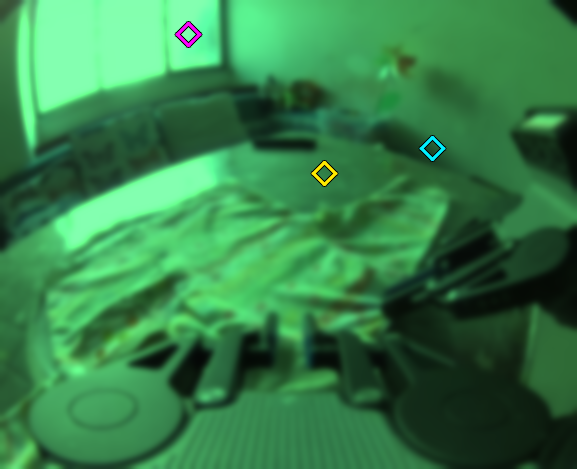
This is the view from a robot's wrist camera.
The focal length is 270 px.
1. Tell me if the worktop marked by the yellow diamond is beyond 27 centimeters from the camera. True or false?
true
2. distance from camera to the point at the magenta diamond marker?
197.5 centimeters
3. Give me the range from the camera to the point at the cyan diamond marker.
144.1 centimeters
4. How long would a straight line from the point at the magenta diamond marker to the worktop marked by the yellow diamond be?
289.5 centimeters
